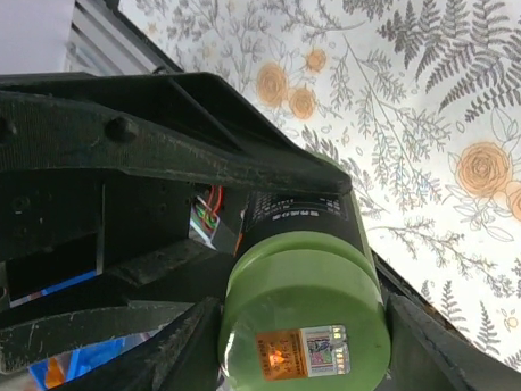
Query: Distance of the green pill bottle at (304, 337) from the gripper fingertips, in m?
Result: 0.019 m
